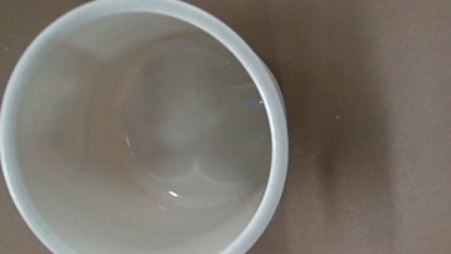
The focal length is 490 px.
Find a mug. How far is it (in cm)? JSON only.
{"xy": [144, 140], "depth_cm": 24.2}
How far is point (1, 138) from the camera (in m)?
0.163
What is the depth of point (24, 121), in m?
0.169
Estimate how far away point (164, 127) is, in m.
0.240
